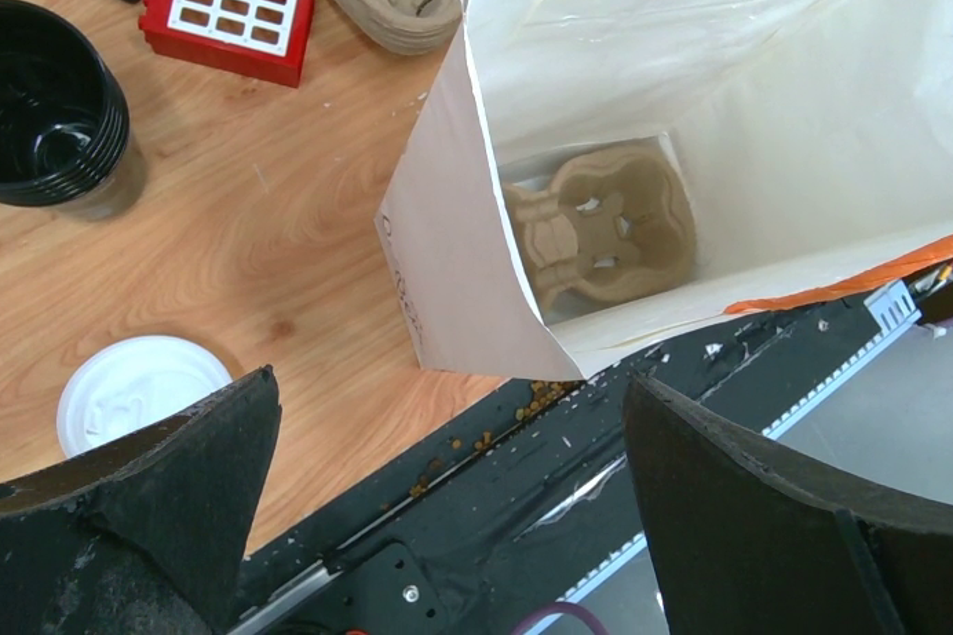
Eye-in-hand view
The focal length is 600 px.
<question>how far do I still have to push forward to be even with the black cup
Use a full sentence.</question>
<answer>Counting only the direction the gripper points, the black cup is ahead of the jaw tips by 0.203 metres.</answer>
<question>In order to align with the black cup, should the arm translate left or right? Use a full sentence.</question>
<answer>Compared with the jaws, the black cup is off to the left.</answer>
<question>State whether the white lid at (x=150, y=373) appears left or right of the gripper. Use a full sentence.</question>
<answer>With respect to the fingers, the white lid at (x=150, y=373) is located on the left.</answer>
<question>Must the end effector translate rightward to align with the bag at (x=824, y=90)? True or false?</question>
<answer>True.</answer>
